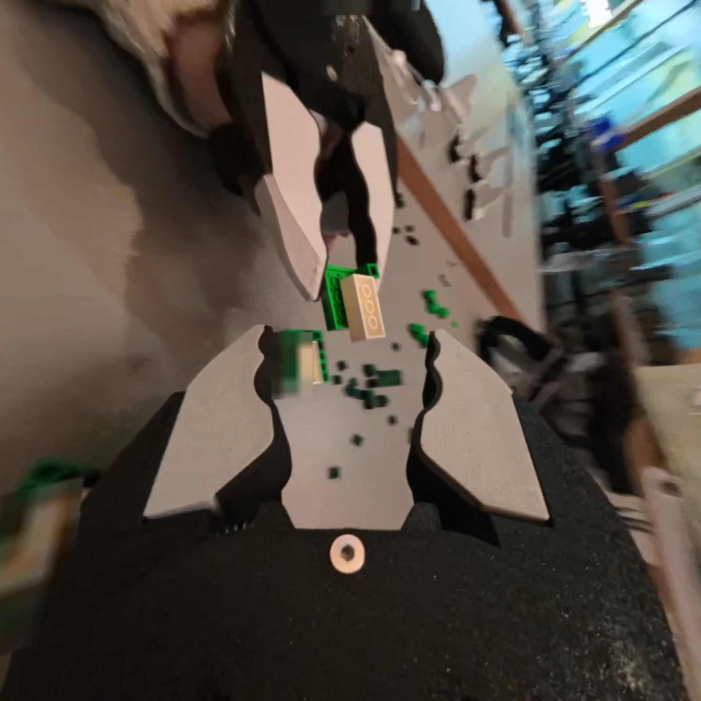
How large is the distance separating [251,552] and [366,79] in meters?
0.21

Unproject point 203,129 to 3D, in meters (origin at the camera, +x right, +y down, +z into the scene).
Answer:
(-0.095, -0.143, 0.191)

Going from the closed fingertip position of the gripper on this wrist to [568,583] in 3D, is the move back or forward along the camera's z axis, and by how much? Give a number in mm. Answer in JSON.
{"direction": "back", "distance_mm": 94}

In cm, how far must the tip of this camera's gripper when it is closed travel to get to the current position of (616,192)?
472.8

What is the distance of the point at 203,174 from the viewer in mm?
210

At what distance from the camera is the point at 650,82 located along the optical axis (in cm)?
406.8

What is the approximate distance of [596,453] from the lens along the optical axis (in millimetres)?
1861

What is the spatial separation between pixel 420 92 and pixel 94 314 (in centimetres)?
53.2

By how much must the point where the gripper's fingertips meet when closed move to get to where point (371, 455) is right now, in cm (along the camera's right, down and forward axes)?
(1.8, 10.0, 11.1)

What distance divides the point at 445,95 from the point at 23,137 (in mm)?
557

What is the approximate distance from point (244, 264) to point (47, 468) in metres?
0.15

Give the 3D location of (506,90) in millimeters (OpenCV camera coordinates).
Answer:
(517, -861, 974)

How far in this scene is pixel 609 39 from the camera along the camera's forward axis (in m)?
4.31

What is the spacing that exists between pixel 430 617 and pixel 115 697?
0.04 m

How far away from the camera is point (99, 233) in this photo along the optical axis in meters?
0.16

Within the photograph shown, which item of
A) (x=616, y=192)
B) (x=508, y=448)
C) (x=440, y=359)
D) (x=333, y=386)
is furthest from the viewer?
(x=616, y=192)

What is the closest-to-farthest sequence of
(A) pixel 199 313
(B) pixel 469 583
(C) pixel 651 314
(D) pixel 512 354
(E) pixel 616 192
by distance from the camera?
1. (B) pixel 469 583
2. (A) pixel 199 313
3. (D) pixel 512 354
4. (E) pixel 616 192
5. (C) pixel 651 314

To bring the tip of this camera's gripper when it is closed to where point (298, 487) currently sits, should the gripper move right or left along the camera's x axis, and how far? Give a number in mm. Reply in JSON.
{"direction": "left", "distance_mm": 36}

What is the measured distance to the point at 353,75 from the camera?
0.487 feet

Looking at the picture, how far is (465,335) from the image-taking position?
428 mm

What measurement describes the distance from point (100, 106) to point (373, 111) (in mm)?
163

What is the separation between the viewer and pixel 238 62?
114 mm

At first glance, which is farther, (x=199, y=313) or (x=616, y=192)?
(x=616, y=192)

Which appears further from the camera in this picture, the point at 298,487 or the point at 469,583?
the point at 298,487

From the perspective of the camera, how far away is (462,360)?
10.4 cm

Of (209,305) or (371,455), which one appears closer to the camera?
(209,305)

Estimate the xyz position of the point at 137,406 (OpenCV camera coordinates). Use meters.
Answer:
(-0.111, 0.029, 0.153)
